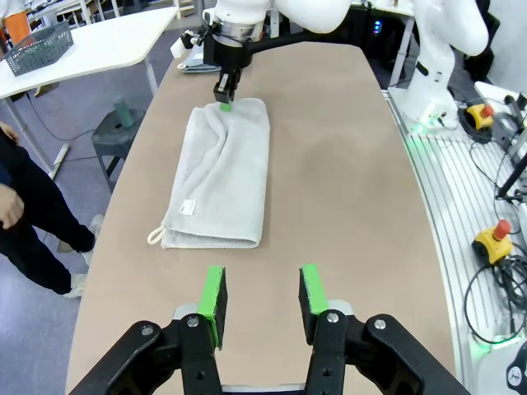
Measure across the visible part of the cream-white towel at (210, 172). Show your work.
Physical size ~ 17.5 cm
Edges: (176, 170), (267, 176)
Size in the image = sqrt((267 - 176)**2 + (176 - 170)**2) = 91 px
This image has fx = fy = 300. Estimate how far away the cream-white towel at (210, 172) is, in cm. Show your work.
Depth = focal length * physical size / size in the image = 300 * 17.5 / 91 = 57.7 cm
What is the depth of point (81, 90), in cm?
234.3
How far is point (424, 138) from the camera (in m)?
0.813
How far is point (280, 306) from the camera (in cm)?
41.4
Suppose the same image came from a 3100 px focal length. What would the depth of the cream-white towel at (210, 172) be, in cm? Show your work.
Depth = focal length * physical size / size in the image = 3100 * 17.5 / 91 = 596.2 cm
